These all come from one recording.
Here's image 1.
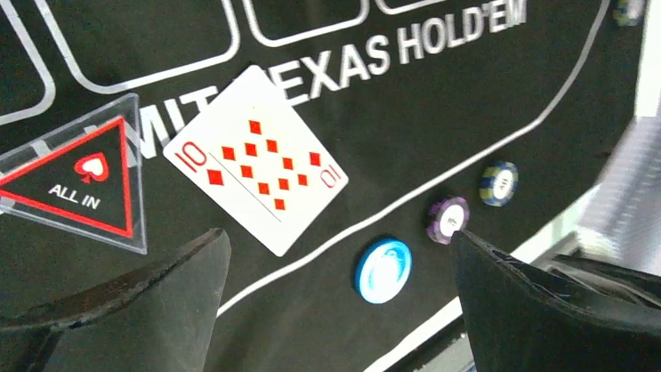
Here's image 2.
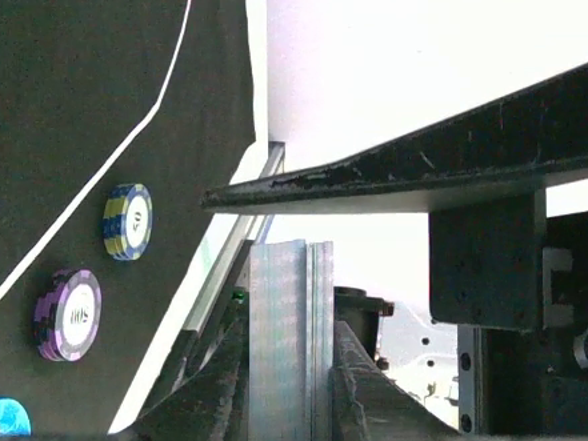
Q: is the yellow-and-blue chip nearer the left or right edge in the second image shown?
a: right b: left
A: b
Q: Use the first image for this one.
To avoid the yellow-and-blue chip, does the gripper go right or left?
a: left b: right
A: a
